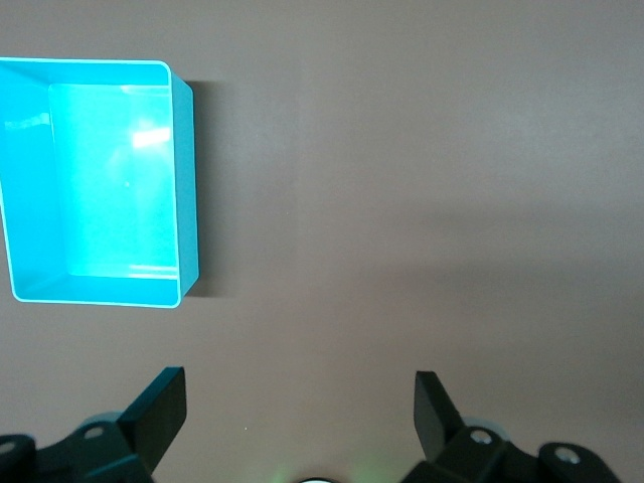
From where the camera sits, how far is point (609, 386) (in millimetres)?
649

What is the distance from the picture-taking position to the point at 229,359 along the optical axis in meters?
0.660

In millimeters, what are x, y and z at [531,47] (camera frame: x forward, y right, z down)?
(554, 296, -284)

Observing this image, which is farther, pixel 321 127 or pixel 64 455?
pixel 321 127

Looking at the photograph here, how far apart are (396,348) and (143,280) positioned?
43.1 centimetres

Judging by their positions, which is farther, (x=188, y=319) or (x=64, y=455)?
(x=188, y=319)

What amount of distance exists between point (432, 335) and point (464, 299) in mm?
79

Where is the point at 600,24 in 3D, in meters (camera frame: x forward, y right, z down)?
(0.545, 0.387, -0.311)

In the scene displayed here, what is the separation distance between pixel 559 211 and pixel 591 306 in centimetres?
16.7

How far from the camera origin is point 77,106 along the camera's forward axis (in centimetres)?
58.9

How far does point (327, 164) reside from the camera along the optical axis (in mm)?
594

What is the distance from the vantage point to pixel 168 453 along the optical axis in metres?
0.700

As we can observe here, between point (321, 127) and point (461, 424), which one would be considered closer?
point (461, 424)

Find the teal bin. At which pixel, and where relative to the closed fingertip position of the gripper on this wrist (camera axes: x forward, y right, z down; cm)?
(186, 180), offset (39.6, -18.9, -15.6)

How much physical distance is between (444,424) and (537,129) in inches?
23.02

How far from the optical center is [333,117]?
0.580 m

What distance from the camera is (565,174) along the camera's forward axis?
1.923 ft

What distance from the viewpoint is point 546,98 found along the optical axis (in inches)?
22.28
